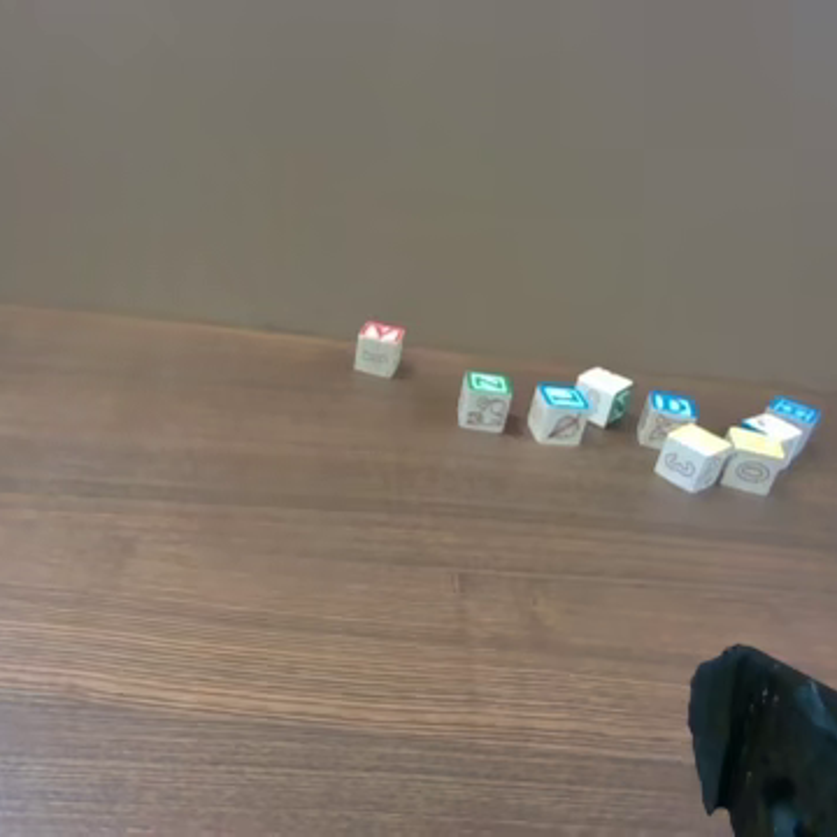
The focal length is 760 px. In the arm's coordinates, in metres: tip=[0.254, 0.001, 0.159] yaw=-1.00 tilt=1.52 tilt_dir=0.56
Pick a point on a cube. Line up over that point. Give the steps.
Cube: at (696, 452)
Where the gripper would land: below the picture
Gap right in the picture ≈ 0.238 m
Gap up in the picture ≈ 0.337 m
Picture right, in the arm's axes = (cos(yaw), sin(yaw)) = (cos(-1.00), sin(-1.00)) = (0.540, -0.841)
Picture up, in the arm's axes = (-sin(yaw), cos(yaw)) = (0.841, 0.540)
Move = gap right * picture right + gap up * picture up = 0.238 * (0.540, -0.841) + 0.337 * (0.841, 0.540) = (0.412, -0.018) m
Target = tip + move = (0.254, 0.001) + (0.412, -0.018) = (0.666, -0.017) m
Length of the move = sqrt(0.412^2 + (-0.018)^2) = 0.412 m
Lined up to begin with (within 0.02 m)? 0.412 >= 0.02, so no
